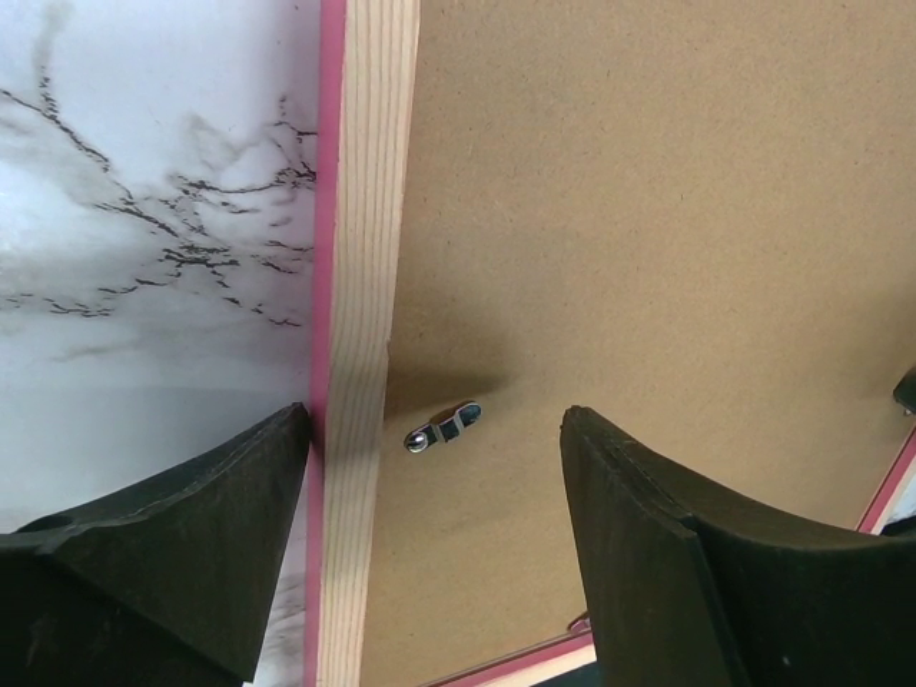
**Give the coordinates of the small metal clip relative to where the fingertips meet when the gripper is closed, in cm, camera axes x right, y down, z forward.**
(0.2, 0.4, 2.0)

**How far is the pink bar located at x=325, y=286 from the fingertips along the camera's axes (x right, y down, z forward)? Express x, y, z in cm as the signed offset from the fingertips to it.**
(-2.5, -3.3, -1.9)

